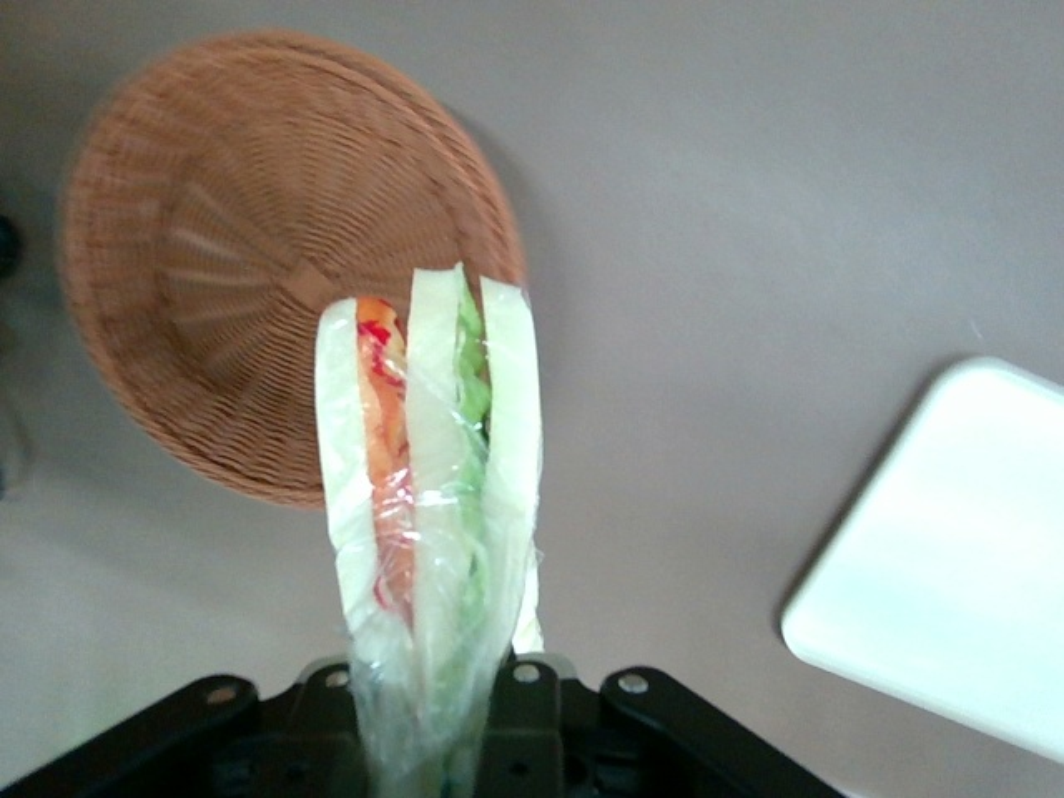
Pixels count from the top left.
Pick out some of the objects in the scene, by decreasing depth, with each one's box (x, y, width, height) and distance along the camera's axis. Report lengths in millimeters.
1. white rectangular tray: [781, 359, 283, 402], 497 mm
2. brown wicker basket: [63, 32, 461, 475], 427 mm

